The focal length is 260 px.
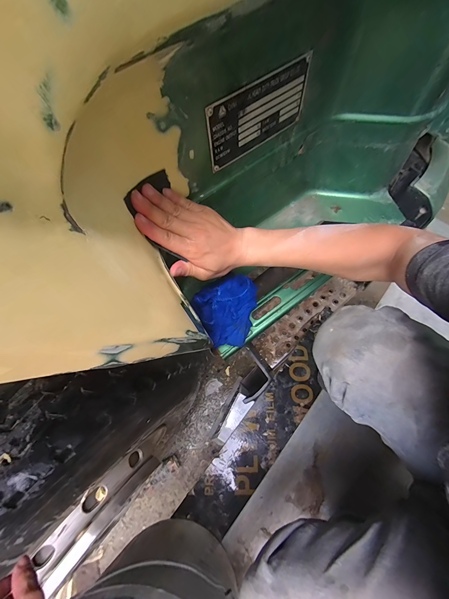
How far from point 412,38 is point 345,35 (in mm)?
118

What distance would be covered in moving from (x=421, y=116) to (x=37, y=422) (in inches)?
32.09

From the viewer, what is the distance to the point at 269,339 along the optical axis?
2.781 feet

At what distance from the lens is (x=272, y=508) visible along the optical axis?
0.568 metres

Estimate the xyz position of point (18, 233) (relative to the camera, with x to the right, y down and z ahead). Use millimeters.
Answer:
(-119, -38, 150)

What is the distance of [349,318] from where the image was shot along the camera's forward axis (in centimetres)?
34.2

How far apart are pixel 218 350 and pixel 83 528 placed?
23.85 inches

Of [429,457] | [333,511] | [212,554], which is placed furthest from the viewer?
[333,511]

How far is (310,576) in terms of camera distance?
26.1cm

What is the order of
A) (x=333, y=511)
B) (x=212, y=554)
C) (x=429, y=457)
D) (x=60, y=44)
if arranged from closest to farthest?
(x=60, y=44) → (x=429, y=457) → (x=212, y=554) → (x=333, y=511)

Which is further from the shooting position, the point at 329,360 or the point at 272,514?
the point at 272,514

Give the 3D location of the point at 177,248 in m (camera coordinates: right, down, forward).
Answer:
(-0.061, -0.066, 0.336)

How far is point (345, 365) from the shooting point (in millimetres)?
311

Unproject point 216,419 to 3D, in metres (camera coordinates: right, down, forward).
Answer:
(-0.042, 0.619, 1.338)

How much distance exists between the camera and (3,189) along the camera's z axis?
139mm

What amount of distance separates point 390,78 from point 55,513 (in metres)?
0.903

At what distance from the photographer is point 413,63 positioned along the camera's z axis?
37.5 centimetres

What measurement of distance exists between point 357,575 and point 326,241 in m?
0.380

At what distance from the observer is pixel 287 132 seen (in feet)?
1.304

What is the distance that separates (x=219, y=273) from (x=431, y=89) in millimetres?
437

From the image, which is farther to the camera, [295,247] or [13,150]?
[295,247]

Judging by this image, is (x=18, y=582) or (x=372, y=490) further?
(x=372, y=490)

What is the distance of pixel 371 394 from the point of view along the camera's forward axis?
31.0cm
